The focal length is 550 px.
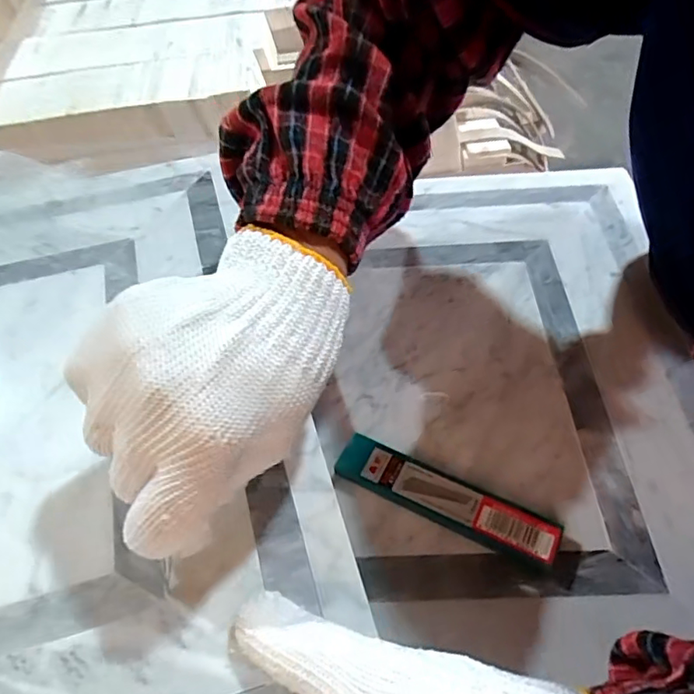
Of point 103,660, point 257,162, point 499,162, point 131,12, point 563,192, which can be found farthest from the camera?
point 131,12

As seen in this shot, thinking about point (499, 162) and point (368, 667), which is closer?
point (368, 667)

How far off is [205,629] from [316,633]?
0.170ft

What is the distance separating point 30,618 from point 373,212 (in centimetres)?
22.9

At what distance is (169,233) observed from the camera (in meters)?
0.373

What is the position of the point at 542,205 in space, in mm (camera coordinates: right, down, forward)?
(149, -108, 418)

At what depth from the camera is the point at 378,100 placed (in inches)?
10.41

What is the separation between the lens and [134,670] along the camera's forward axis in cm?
21.6

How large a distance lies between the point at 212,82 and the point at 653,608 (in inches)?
41.41

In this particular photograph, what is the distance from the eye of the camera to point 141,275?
0.353 m

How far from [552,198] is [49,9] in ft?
4.116

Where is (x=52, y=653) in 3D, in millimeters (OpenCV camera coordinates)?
(-118, 123, 220)

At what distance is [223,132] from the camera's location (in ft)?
0.919

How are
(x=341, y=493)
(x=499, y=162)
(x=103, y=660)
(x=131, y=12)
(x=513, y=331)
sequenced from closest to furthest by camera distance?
(x=103, y=660)
(x=341, y=493)
(x=513, y=331)
(x=499, y=162)
(x=131, y=12)

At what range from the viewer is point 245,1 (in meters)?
1.075

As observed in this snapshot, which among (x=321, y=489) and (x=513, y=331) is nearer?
(x=321, y=489)

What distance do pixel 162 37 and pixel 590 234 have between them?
102.7 centimetres

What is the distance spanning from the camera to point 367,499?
28.7 centimetres

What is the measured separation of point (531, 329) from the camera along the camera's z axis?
34.6 cm

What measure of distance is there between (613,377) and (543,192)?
174 mm

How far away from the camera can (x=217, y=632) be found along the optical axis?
0.223m

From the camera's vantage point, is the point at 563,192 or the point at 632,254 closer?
the point at 632,254

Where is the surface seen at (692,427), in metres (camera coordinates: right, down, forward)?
(0.188, 0.044, 0.298)
